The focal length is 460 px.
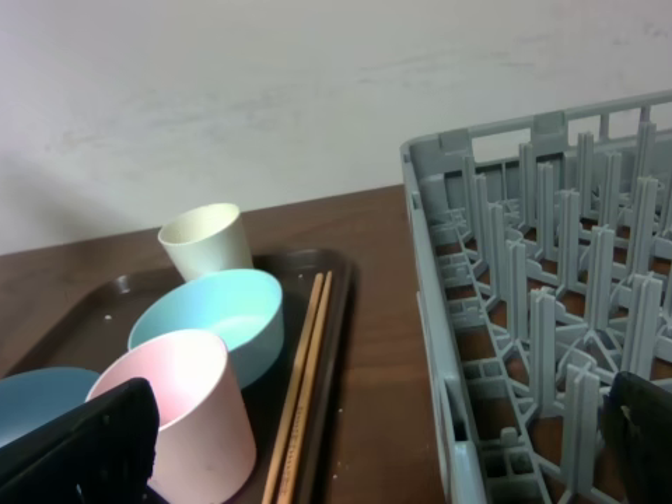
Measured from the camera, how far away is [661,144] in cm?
39.5

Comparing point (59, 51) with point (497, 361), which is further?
point (59, 51)

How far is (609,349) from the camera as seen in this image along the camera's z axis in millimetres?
282

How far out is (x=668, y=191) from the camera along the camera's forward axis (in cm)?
35.0

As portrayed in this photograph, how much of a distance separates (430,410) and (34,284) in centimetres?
54.9

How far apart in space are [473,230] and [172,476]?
327 mm

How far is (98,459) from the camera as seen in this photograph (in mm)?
80

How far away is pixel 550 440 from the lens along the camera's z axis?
24.5cm

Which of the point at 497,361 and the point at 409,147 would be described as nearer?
the point at 497,361

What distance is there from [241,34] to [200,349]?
0.410 meters

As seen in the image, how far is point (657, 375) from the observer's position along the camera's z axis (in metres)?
0.263

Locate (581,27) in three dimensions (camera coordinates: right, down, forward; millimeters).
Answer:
(281, -257, 494)

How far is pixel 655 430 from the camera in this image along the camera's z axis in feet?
0.244

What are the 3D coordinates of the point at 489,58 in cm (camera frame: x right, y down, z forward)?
(18.1, -22.9, 52.0)

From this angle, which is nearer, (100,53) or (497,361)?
(497,361)

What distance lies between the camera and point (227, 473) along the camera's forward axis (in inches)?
9.89

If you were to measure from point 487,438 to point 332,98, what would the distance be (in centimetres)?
43.6
